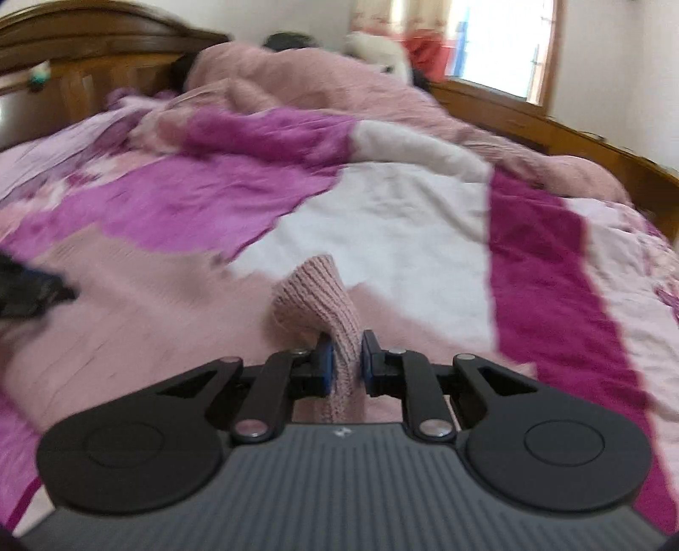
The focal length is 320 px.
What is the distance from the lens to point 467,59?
83.61 inches

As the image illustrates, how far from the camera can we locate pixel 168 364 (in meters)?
0.194

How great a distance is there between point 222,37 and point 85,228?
76.84 inches

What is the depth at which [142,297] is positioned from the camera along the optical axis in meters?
0.252

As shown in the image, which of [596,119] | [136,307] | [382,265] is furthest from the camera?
[596,119]

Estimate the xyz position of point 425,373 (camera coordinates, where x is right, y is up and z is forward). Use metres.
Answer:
(0.022, -0.031, 0.082)

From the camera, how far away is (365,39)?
1.948 metres

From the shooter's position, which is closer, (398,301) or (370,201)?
(398,301)

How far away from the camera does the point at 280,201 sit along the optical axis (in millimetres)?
471

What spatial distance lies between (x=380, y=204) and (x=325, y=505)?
0.473 m

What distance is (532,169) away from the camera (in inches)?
23.15

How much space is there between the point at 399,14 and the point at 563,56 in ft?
4.614

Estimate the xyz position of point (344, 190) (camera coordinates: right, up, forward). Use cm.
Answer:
(-0.1, 12.5, 54.1)

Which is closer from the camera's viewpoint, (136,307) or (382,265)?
(136,307)

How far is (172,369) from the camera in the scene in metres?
0.191

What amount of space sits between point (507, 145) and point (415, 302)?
20.02 inches

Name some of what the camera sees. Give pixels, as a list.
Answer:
- headboard (84,55)

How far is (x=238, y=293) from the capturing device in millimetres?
281
